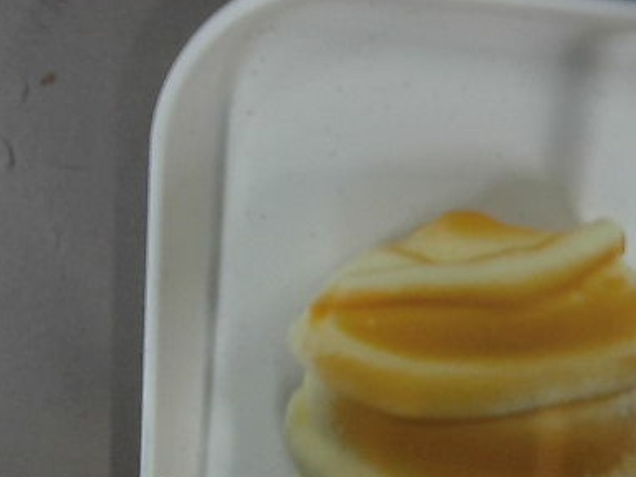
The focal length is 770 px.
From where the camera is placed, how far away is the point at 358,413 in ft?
0.418

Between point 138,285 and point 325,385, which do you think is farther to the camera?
point 138,285

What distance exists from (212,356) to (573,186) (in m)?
0.081

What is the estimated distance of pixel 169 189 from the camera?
146mm

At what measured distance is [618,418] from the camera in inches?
4.98

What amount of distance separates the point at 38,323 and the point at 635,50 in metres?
0.131

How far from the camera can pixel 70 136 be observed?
0.152m

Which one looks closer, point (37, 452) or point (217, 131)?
point (217, 131)

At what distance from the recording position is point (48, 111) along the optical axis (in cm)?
15.0

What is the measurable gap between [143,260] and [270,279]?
27mm

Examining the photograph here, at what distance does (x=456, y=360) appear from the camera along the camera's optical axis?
4.80 inches

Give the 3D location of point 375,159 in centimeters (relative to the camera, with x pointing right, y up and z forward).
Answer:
(1.1, 1.5, 14.6)

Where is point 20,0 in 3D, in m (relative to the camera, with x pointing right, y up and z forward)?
(-0.055, 0.044, 0.143)

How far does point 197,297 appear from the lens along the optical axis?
158 millimetres

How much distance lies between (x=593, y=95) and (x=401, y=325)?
56mm

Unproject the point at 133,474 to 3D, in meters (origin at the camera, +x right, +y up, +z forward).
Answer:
(-0.042, -0.054, 0.179)

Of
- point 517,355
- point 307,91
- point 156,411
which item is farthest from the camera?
point 156,411

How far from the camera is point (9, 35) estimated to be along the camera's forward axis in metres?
0.146

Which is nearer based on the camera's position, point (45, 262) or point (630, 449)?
point (630, 449)

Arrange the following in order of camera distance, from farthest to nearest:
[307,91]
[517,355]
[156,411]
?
[156,411] > [307,91] > [517,355]

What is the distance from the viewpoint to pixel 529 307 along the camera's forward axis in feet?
0.404

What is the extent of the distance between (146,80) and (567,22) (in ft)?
0.254

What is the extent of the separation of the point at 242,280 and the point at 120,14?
0.183 ft
